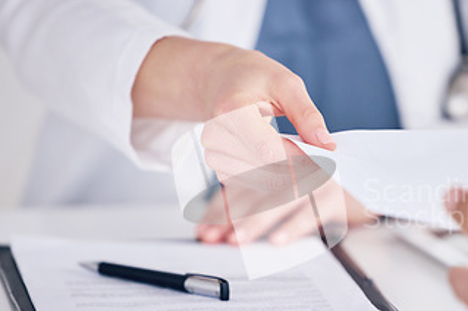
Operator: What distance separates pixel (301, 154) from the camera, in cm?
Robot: Approx. 60.2 cm.
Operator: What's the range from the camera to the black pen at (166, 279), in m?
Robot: Approx. 0.698 m.
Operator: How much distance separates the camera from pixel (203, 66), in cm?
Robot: Approx. 71.0 cm.
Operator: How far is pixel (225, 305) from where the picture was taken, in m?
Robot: Approx. 0.674 m.
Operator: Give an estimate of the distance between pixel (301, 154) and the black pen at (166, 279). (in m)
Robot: Approx. 0.148 m.
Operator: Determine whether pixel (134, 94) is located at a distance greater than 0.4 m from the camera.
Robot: Yes.
